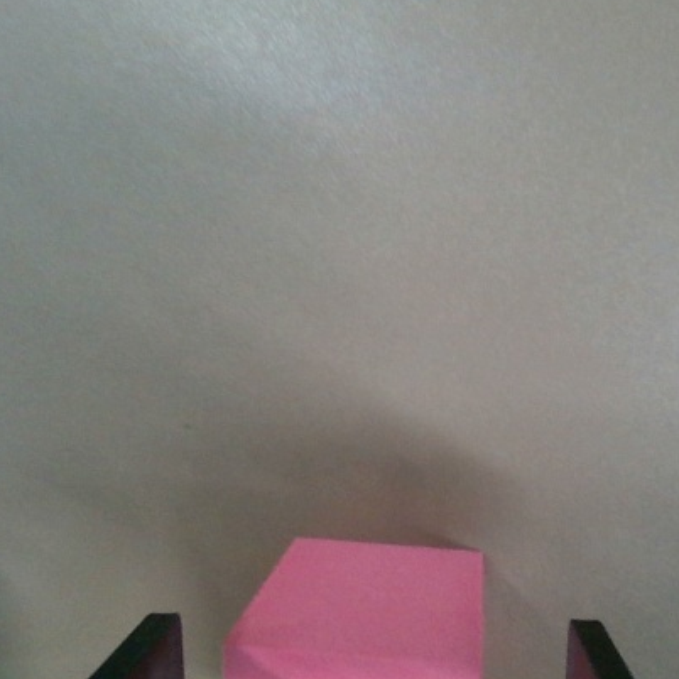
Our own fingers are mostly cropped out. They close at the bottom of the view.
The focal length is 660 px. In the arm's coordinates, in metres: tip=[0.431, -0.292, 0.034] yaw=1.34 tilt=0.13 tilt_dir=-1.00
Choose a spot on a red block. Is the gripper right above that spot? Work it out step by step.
Red block: at (362, 666)
Where the gripper would land: (376, 651)
Gap right in the picture ≈ -0.001 m
Gap up in the picture ≈ 0.007 m, after correcting for the viewing angle (in raw pixels, the point is below the landing spot)
Picture right, in the arm's axes = (cos(yaw), sin(yaw)) = (cos(1.34), sin(1.34)) = (0.229, 0.973)
Picture up, in the arm's axes = (-sin(yaw), cos(yaw)) = (-0.973, 0.229)
Move = gap right × picture right + gap up × picture up = -0.001 × (0.229, 0.973) + 0.007 × (-0.973, 0.229) = (-0.007, 0.001) m
New position = tip + move = (0.431, -0.292) + (-0.007, 0.001) = (0.424, -0.291) m
Length of the move = √((-0.007)² + 0.001²) = 0.007 m
Lined up (within 0.02 m)? 0.007 < 0.02, so yes
